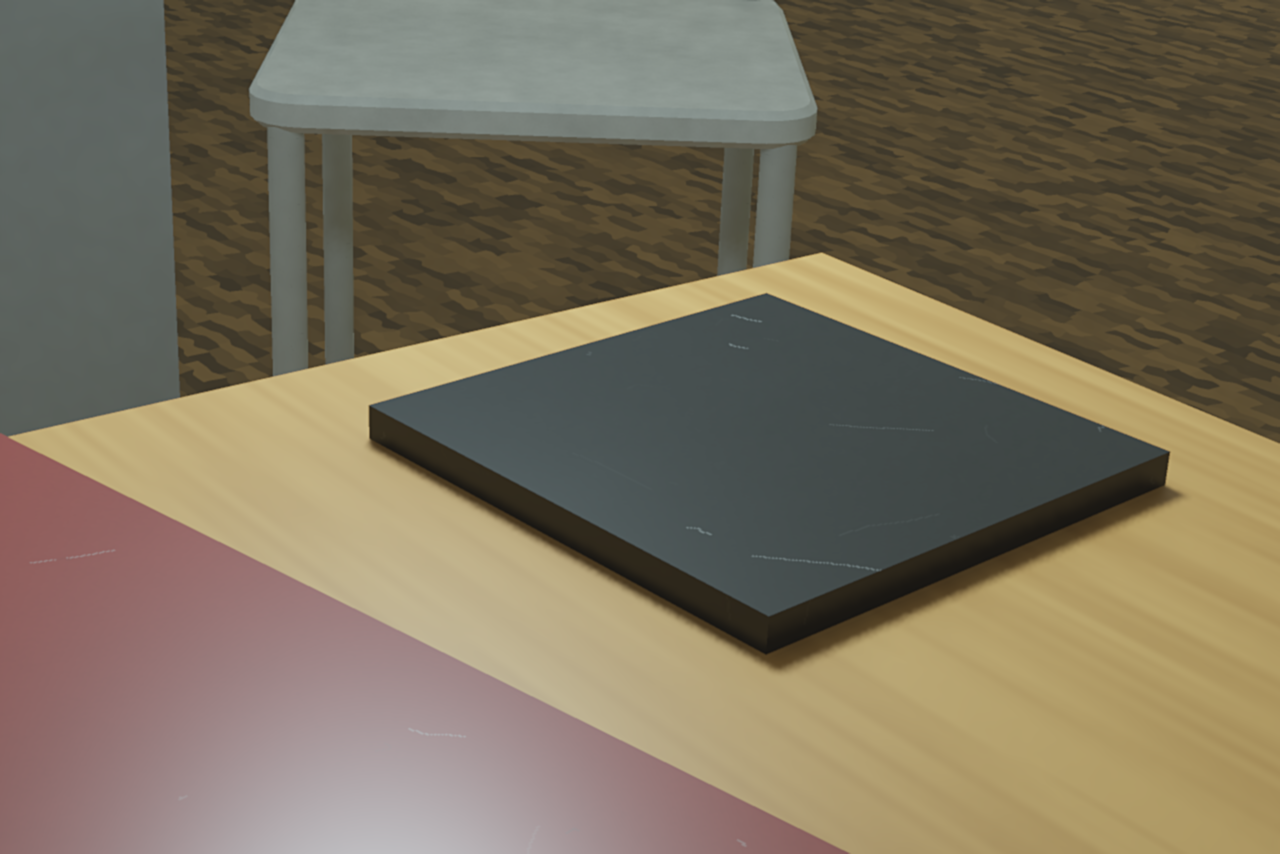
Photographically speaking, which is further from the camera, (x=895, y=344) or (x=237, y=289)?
(x=237, y=289)

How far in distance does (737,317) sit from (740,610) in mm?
105

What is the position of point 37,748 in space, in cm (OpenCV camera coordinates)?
(-6.9, 3.7, 26.0)

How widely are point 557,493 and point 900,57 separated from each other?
358.6 cm

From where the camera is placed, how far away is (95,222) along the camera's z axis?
1.93 metres

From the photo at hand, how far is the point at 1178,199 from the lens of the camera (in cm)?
313.2

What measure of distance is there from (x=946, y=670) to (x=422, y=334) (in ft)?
7.44

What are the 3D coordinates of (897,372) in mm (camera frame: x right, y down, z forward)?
(42, -9, 367)

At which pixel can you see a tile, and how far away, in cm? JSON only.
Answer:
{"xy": [767, 463], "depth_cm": 33.2}

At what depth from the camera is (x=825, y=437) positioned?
0.34 metres

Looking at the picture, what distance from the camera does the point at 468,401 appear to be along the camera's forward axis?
1.143 feet

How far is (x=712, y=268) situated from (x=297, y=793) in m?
2.54

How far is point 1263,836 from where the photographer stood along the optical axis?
256 mm

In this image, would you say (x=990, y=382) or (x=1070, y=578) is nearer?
(x=1070, y=578)

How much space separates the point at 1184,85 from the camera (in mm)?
3724

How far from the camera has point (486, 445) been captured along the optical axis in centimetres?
33.3

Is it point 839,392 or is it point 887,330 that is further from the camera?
point 887,330

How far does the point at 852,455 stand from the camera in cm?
33.6
